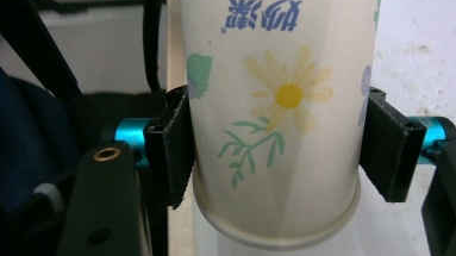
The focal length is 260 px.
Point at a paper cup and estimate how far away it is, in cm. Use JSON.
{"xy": [279, 29], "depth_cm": 6.5}
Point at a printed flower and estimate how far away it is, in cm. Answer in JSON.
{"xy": [292, 83], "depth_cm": 6.9}
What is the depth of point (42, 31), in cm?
37.5
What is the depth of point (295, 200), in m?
0.082
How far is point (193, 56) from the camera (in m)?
0.075
